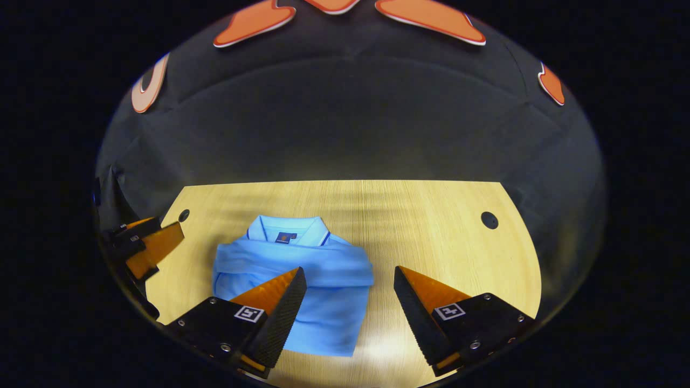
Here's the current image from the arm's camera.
Input: Which of pixel <428, 81> or the counter at <431, 226> is the shorter distance from the camera?
Output: Pixel <428, 81>
Input: how far the small dark label at <285, 236> from the counter at <431, 226>
Roughly is fine.
Output: Roughly 28 centimetres
Input: What's the distance from my viewpoint to the small dark label at <285, 236>? Roughly is fine.
Output: Roughly 31 centimetres
